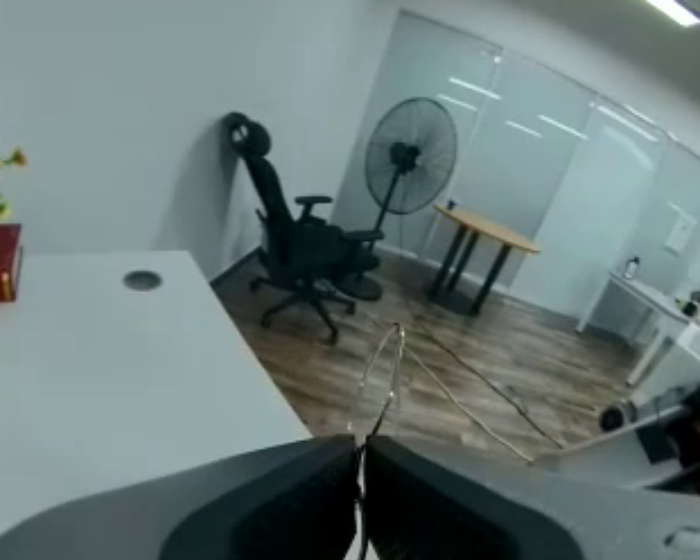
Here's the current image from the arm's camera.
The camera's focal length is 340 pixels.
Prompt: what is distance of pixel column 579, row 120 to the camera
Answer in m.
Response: 2.987 m.

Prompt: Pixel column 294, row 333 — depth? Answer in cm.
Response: 193.1 cm.

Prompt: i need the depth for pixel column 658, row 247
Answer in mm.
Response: 3244 mm.

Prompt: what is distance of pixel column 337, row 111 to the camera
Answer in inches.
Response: 126.7 in.

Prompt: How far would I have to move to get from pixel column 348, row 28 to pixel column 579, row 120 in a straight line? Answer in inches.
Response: 101.0 in.

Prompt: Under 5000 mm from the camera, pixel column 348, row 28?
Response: Yes.

